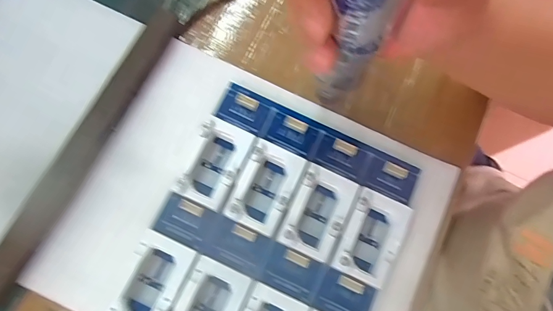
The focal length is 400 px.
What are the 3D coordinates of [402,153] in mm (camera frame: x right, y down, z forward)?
(98, -2, 310)

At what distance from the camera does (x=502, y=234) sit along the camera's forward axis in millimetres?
285

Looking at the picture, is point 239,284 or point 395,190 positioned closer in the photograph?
point 239,284

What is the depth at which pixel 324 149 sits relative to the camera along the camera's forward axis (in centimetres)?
30.5

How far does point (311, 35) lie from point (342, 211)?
5.40 inches

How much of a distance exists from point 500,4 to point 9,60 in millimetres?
354

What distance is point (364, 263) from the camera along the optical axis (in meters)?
0.286

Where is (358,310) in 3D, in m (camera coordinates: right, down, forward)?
(0.057, 0.108, 0.277)

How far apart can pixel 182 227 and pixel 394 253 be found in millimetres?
149

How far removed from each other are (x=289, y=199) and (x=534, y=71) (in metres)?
0.183

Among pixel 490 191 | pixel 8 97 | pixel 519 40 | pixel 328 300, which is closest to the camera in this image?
pixel 519 40

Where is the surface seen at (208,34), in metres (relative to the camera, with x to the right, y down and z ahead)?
(-0.058, -0.103, 0.338)

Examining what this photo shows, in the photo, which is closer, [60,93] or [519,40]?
[519,40]

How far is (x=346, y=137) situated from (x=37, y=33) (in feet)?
0.858

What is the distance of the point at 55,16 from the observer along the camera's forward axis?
0.321 meters

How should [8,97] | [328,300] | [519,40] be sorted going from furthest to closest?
[8,97] > [328,300] > [519,40]

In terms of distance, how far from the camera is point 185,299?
0.258m

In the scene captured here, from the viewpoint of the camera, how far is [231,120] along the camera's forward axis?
0.306 metres

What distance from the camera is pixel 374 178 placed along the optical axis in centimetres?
30.1

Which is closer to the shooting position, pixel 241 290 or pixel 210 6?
pixel 241 290

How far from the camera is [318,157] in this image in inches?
11.97

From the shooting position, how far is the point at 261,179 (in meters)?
0.297

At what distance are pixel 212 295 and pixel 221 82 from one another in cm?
15.9
